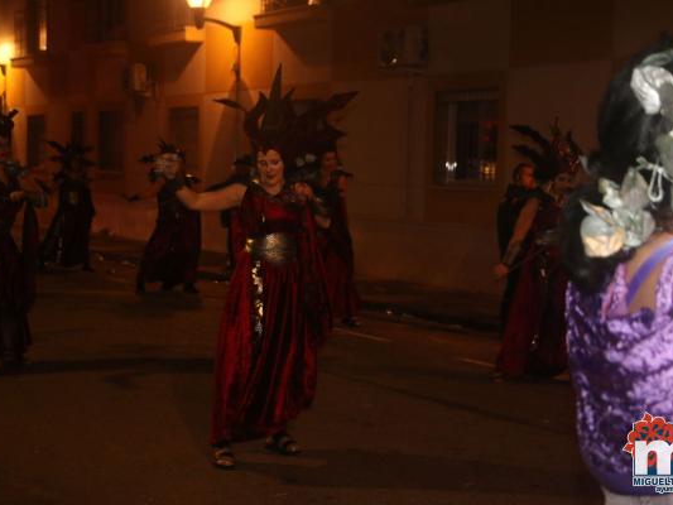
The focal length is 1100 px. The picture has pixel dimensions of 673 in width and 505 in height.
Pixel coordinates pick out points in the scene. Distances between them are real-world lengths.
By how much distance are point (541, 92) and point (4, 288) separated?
883 centimetres

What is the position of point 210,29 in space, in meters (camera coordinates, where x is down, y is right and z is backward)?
(-4.72, -2.67, -23.42)

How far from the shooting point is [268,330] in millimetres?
6436

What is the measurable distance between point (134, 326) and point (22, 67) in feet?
73.8

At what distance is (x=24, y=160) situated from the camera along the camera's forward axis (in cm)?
3295

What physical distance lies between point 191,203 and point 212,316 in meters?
6.71

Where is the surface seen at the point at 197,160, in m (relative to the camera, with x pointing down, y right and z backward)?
(-1.99, -3.03, -24.09)

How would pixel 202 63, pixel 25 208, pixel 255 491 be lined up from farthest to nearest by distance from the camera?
pixel 202 63 > pixel 25 208 > pixel 255 491

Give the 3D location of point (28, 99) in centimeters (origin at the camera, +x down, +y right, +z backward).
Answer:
(-448, -899, -3230)

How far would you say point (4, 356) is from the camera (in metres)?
9.18

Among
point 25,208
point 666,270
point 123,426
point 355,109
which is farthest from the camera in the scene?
point 355,109

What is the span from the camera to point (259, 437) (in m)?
6.52

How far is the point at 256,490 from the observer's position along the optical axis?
19.5 feet

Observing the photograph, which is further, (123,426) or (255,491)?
(123,426)

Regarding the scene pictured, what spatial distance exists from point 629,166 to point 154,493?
3927 mm

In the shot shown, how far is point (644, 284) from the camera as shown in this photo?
2.58 meters

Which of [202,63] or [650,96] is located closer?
[650,96]

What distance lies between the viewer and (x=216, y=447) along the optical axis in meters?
6.38

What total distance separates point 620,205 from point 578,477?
4012 mm

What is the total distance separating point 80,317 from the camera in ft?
41.0

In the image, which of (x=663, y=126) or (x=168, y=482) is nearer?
(x=663, y=126)

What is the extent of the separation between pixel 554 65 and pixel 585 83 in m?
0.68

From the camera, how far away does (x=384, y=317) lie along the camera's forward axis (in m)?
14.0
